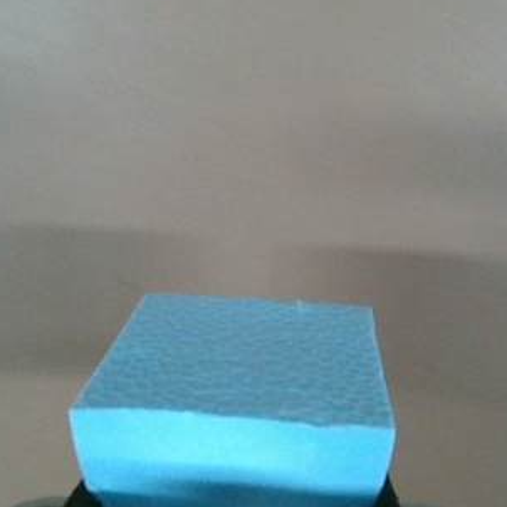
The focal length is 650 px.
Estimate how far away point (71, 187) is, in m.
0.280
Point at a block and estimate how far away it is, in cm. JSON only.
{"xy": [232, 422], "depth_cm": 12.7}
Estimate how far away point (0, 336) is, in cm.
29.5
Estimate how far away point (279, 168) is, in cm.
27.8
